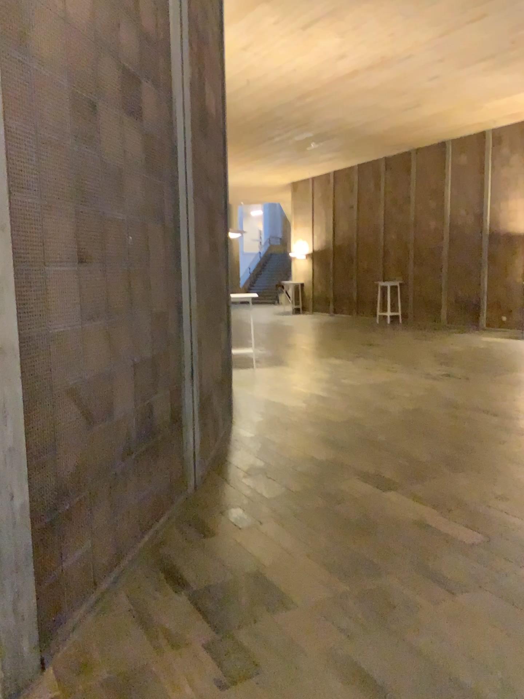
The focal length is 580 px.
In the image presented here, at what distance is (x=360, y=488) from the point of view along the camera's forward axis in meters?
4.13

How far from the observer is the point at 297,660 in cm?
230

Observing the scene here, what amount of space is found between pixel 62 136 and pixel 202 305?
6.56 ft

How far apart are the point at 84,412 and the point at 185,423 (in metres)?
1.40

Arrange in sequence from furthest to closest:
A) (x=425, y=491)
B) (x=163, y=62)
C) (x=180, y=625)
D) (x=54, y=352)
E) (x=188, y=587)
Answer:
1. (x=425, y=491)
2. (x=163, y=62)
3. (x=188, y=587)
4. (x=180, y=625)
5. (x=54, y=352)

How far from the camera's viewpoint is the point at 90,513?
2.67 meters

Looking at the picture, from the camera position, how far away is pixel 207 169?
4.30 m

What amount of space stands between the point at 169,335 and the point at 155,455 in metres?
0.73

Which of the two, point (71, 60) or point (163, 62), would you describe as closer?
point (71, 60)

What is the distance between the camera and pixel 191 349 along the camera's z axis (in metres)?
4.00

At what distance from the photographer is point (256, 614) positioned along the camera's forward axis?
2.61 m

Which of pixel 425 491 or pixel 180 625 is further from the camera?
pixel 425 491

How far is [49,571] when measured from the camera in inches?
92.1

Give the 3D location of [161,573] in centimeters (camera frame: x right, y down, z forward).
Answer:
(-52, 119, 299)

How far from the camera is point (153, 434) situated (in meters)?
3.37

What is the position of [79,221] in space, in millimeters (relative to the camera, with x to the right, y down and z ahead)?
(-788, -523, 2514)

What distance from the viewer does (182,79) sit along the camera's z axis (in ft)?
12.3

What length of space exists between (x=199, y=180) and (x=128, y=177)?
1219 millimetres

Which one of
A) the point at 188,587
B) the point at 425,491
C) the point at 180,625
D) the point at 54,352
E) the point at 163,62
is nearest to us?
the point at 54,352

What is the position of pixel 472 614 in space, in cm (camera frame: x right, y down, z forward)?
(95, 122, 260)

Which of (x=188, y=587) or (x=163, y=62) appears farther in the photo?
(x=163, y=62)

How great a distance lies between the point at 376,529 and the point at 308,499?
0.61 metres

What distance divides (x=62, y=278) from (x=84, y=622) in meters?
1.51
